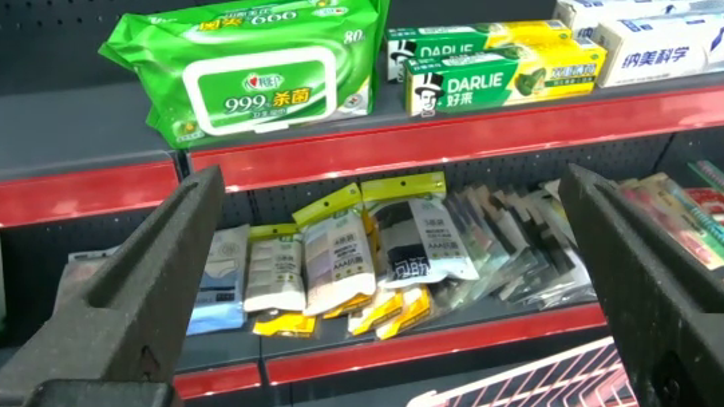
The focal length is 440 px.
depth from camera for pixel x=60, y=201
Answer in mm.
Approx. 387 mm.
Depth-wise, which is further back, pixel x=126, y=44 or pixel x=186, y=138?
Pixel x=186, y=138.
How far off is pixel x=372, y=208 from whoever took this picture (mm)?
Approx. 917 mm.
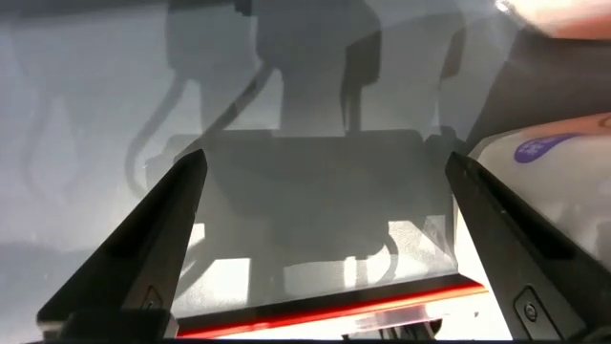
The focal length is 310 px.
depth from camera for pixel x=391, y=255
Answer in mm.
Approx. 143 mm.
Depth-wise, which is further back, pixel x=278, y=206 or pixel x=596, y=284?
Pixel x=278, y=206.
How far off is pixel x=347, y=295 from whoever took this picture (mm)?
Approx. 142 mm.
